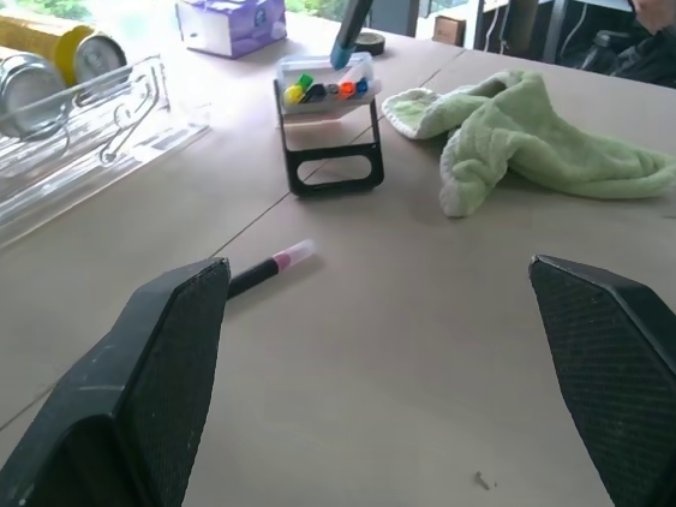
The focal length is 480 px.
The picture puts the point at [443, 130] at a depth of 0.410 m.
The picture puts the blue-ended pen located at [353, 12] at a depth of 0.325 m.
The picture puts the point at [16, 433] at a depth of 0.219 m.
The picture puts the point at [161, 306] at a depth of 0.071 m.
The picture puts the point at [280, 370] at a depth of 0.247 m.
The picture puts the point at [330, 316] at a depth of 0.277 m.
When the point at [635, 334] and the point at [494, 148] are compared by camera distance, the farther is the point at [494, 148].
